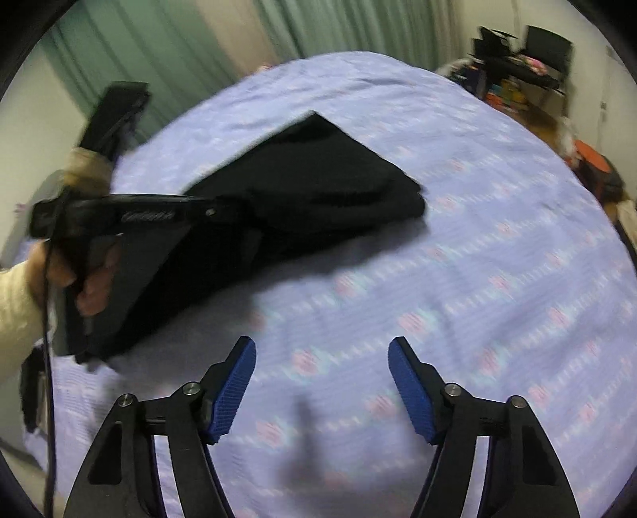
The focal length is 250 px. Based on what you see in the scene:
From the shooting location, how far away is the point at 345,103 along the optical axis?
15.54 inches

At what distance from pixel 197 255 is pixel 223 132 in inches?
16.27

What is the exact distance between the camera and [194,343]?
0.679 ft

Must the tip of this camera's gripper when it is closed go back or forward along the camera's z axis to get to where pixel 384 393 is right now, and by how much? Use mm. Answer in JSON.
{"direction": "forward", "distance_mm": 24}

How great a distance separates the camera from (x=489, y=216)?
20.5 centimetres

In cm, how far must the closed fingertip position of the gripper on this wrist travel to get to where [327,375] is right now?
5.6

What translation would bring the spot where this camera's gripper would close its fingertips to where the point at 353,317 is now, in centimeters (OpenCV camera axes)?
(2.3, -0.2, 5.9)

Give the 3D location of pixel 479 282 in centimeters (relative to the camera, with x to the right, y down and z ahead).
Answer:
(13.1, 0.7, 17.5)

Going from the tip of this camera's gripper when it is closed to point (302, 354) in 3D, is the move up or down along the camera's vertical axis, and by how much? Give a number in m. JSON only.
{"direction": "down", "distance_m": 0.026}

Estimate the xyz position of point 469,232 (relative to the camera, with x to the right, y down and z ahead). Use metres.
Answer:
(0.139, -0.039, 0.201)

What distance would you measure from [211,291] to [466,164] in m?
0.329

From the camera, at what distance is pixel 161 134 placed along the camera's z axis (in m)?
0.846

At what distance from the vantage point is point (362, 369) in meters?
0.166

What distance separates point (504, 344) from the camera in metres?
0.145

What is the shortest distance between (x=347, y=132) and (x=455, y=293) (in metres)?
0.288

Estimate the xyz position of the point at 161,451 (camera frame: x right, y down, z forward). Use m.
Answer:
(-0.164, 0.179, 0.158)

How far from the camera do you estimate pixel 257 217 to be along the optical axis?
0.194m

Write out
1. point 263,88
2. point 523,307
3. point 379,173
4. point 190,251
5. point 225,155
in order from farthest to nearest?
1. point 263,88
2. point 225,155
3. point 379,173
4. point 190,251
5. point 523,307

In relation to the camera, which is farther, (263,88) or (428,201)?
(263,88)

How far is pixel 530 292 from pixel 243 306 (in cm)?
26.2

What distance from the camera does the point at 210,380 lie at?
80 mm

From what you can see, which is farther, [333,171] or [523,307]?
[333,171]

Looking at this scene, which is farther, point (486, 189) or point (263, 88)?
point (263, 88)

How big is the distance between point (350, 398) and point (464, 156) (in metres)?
0.308

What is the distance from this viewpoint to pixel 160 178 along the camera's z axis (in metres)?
0.443

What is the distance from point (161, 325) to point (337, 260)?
0.202 metres

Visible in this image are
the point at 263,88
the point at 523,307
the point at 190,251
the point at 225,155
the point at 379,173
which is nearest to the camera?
the point at 523,307
